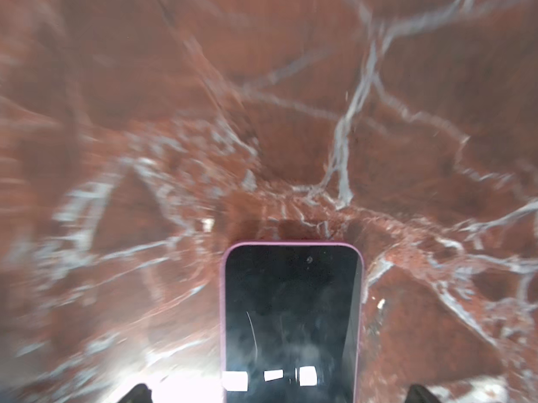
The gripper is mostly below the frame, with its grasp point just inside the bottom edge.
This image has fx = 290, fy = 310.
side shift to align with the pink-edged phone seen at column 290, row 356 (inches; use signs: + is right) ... +0.4
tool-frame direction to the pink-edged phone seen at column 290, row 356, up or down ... down
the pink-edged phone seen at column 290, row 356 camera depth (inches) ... 6.1
